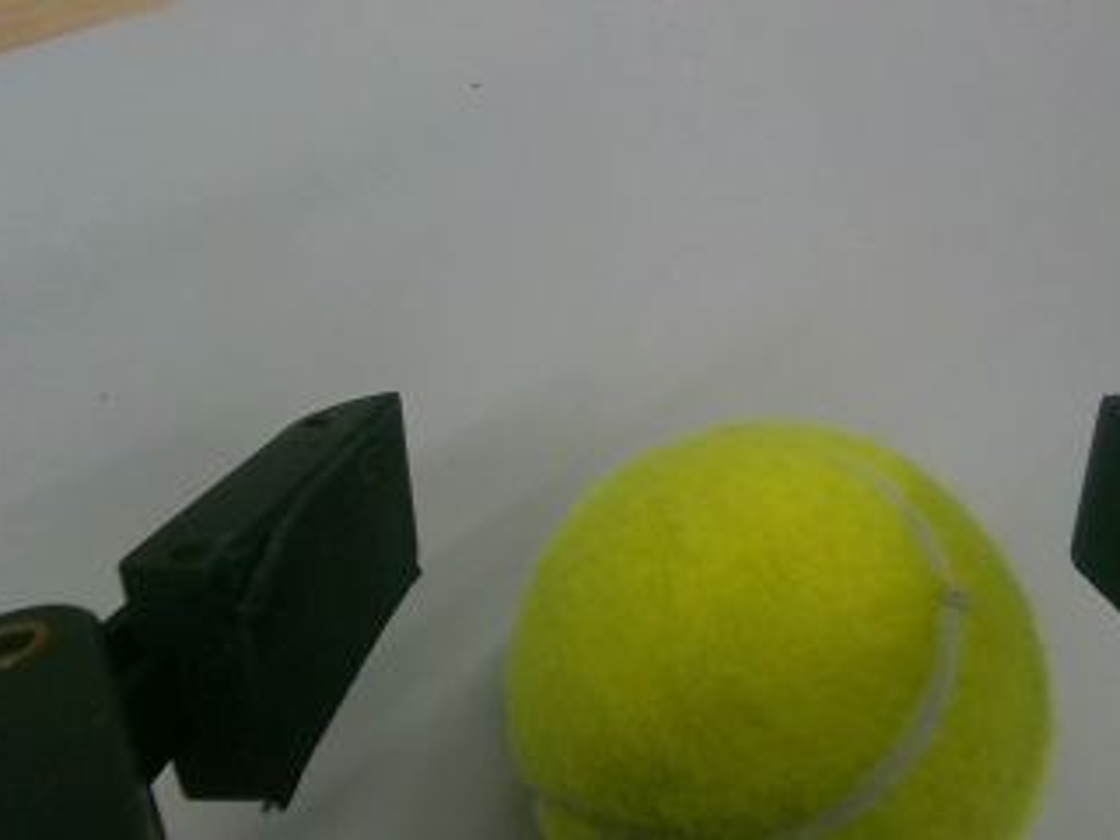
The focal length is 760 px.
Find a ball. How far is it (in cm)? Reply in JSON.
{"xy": [778, 642], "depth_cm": 7.0}
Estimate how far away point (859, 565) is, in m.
0.074
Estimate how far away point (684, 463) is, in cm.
8.5
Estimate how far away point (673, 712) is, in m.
0.070
